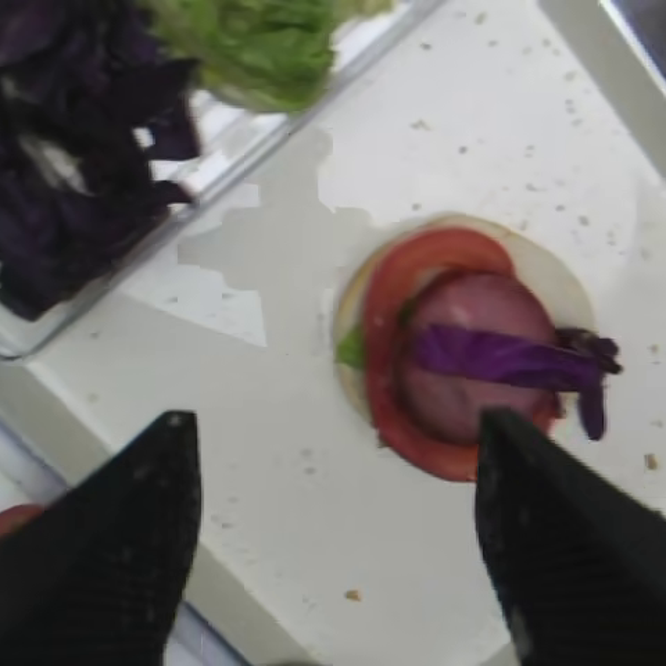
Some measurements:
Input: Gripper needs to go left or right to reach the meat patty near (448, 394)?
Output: right
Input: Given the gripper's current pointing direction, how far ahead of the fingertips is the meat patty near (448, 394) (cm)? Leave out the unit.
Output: 10
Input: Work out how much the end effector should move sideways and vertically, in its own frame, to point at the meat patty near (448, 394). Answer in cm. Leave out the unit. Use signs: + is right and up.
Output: 4, -4
